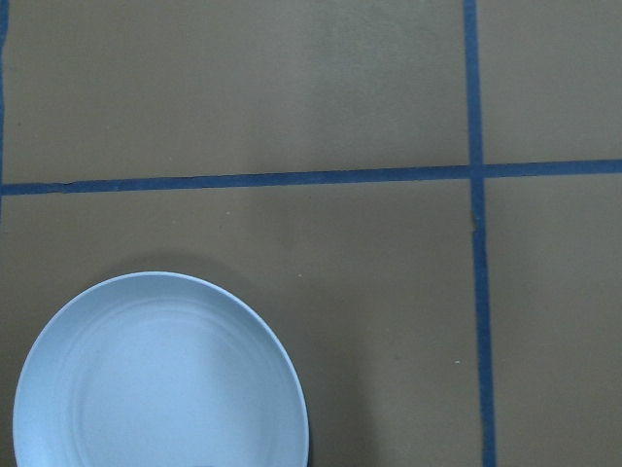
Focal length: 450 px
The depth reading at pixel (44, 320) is 38.2 cm.
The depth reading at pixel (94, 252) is 37.9 cm.
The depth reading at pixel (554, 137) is 33.5 cm.
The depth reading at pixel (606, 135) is 33.1 cm.
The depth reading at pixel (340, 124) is 35.7 cm.
